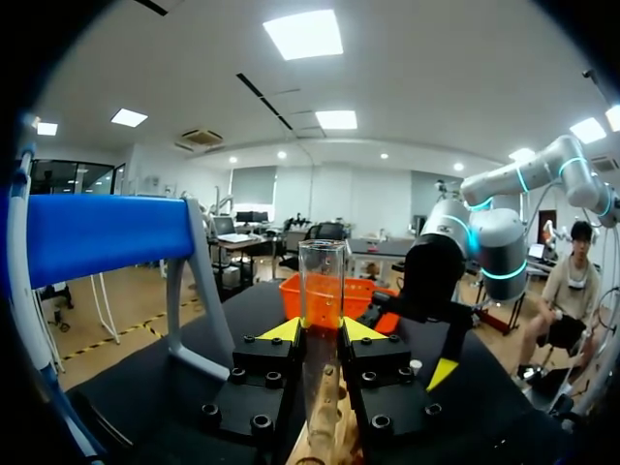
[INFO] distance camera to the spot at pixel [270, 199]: 18 feet
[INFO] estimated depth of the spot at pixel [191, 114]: 7 feet
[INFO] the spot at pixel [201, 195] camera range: 16 feet
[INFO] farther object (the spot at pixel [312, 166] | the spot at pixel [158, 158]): the spot at pixel [312, 166]
